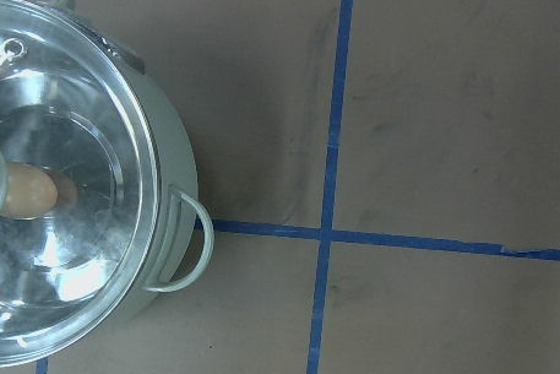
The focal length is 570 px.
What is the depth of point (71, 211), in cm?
44.4
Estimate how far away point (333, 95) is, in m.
0.483
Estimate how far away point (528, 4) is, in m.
0.473
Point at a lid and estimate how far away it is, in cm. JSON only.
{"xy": [27, 190], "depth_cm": 41.4}
